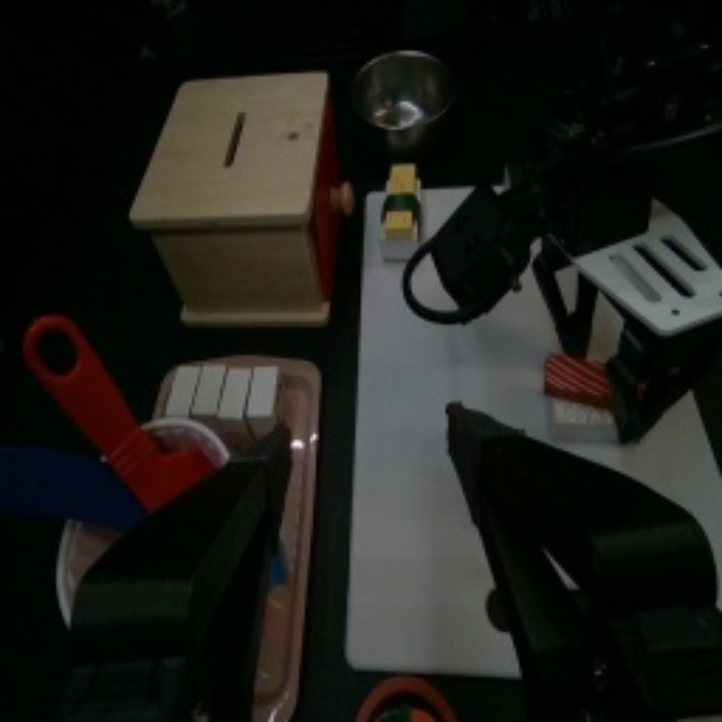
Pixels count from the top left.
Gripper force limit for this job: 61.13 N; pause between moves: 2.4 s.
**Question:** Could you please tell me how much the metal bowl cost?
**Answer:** I'm sorry, but the bowl's price can't be told from a photo.

**Question:** please estimate depth for the sushi seen at <579, 382>
Report lengths in m. Just the number.
**Answer:** 0.318

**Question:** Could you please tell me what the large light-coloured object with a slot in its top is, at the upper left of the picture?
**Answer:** A wooden box.

**Question:** distance from camera to the board seen at <424, 339>? Report lengths in m. Just the number.
**Answer:** 0.387

**Question:** In this picture, how far from the camera is the wooden box seen at <249, 184>? Report lengths in m. Just the number.
**Answer:** 0.345

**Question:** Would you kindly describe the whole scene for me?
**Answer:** A dark work surface is seen from above, with black gripper fingers reaching in from the bottom. Several household and toy-like items are spread across it, and another piece of black robotic equipment reaches in from the right.

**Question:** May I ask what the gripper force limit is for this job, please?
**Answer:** It is 61.13 N.

